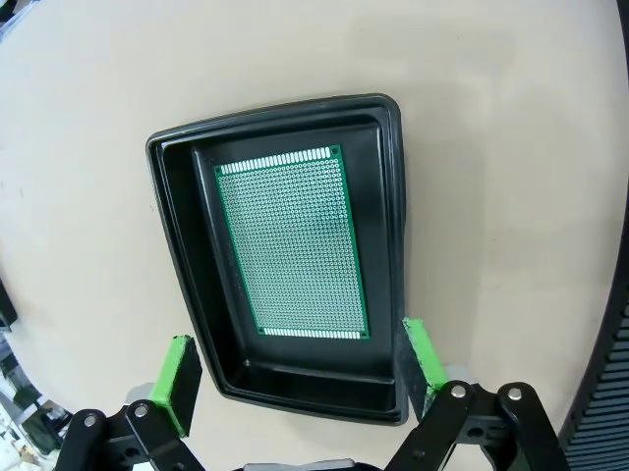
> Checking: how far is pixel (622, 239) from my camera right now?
about 143 millimeters
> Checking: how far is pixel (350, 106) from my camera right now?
about 142 millimeters
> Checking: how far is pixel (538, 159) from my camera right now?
about 149 millimeters
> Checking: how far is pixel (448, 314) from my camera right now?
about 195 millimeters
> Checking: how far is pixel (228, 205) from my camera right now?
about 213 millimeters
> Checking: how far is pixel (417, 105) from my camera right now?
about 161 millimeters
